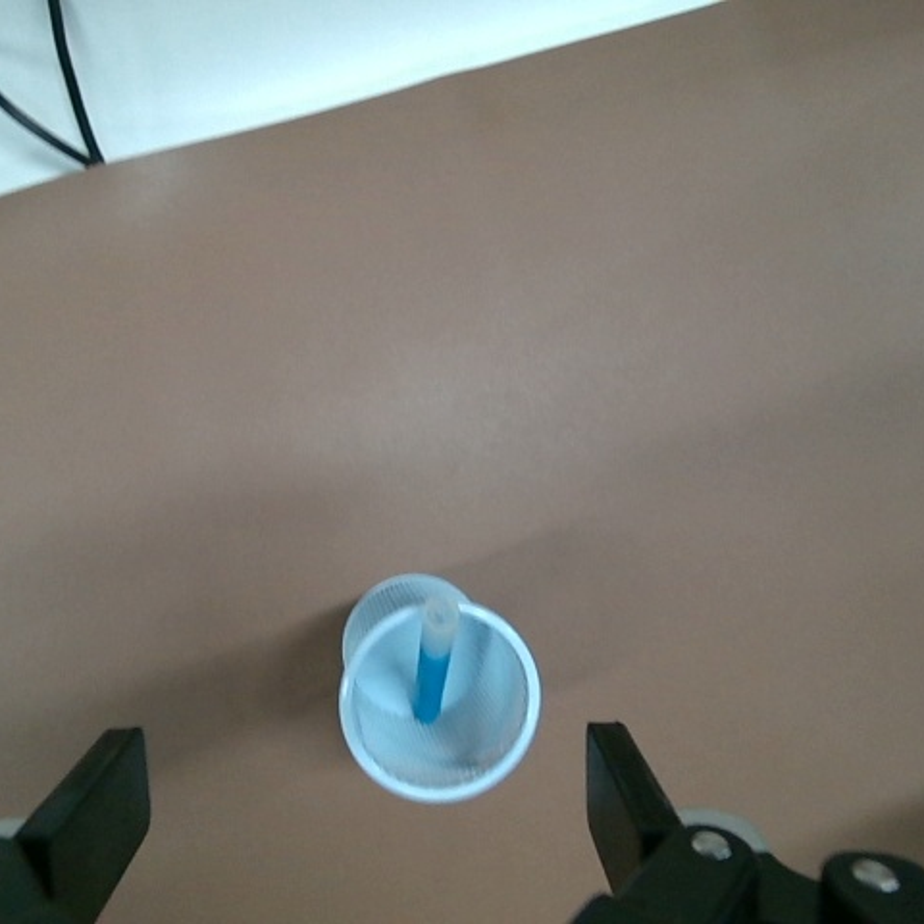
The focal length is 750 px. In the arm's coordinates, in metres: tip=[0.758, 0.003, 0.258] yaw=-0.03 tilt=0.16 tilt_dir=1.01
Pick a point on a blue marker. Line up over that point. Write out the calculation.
Blue marker: at (428, 678)
Where the gripper would land: (356, 581)
Gap right in the picture ≈ 0.033 m
Gap up in the picture ≈ -0.041 m
Picture right, in the arm's axes = (cos(yaw), sin(yaw)) = (cos(-0.03), sin(-0.03)) = (1.000, -0.030)
Picture up, in the arm's axes = (-sin(yaw), cos(yaw)) = (0.030, 1.000)
Move = gap right × picture right + gap up × picture up = 0.033 × (1.000, -0.030) + (-0.041) × (0.030, 1.000) = (0.032, -0.042) m
New position = tip + move = (0.758, 0.003) + (0.032, -0.042) = (0.790, -0.039) m
Distance to move = √(0.032² + (-0.042)²) = 0.053 m
Already lined up (within 0.02 m)? 0.053 ≥ 0.02, so no
